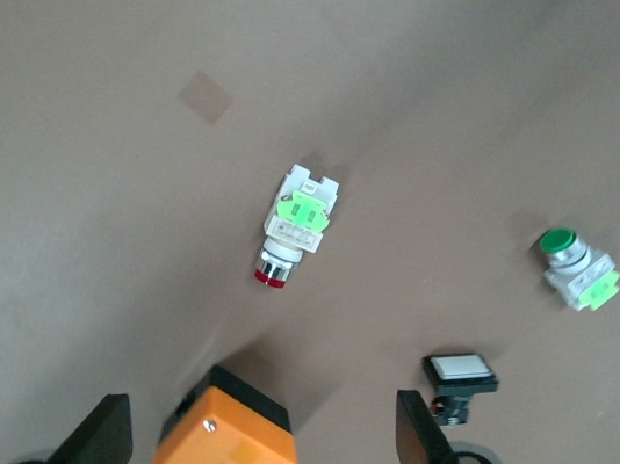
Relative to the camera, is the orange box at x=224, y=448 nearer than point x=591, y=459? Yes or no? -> yes
